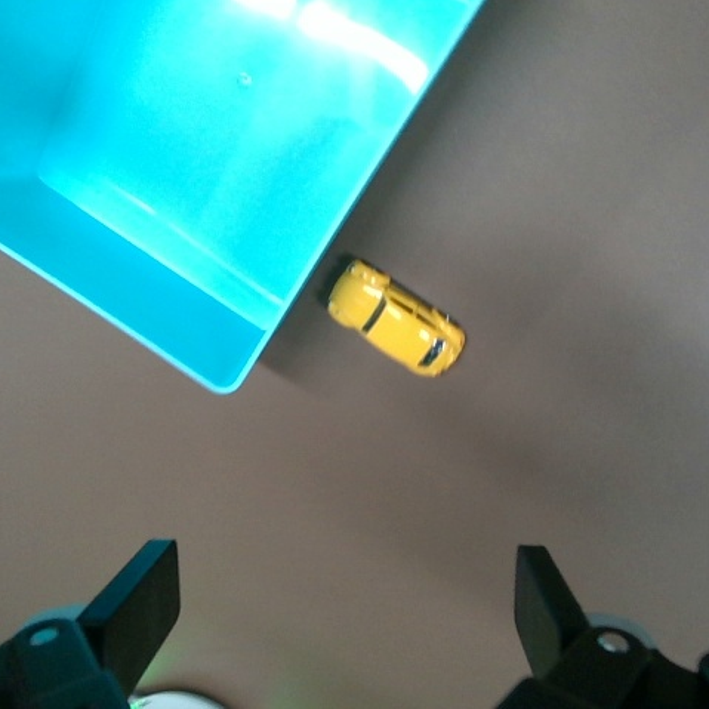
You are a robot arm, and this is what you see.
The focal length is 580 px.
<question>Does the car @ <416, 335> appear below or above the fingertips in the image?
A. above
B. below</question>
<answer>A. above</answer>
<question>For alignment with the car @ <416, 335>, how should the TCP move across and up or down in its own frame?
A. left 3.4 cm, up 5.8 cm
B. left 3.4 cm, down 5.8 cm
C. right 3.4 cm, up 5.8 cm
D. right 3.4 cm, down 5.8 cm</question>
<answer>C. right 3.4 cm, up 5.8 cm</answer>
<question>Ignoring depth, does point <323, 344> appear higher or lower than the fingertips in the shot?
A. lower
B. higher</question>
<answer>B. higher</answer>
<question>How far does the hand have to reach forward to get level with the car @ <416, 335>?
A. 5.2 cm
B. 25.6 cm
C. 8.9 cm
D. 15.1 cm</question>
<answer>B. 25.6 cm</answer>
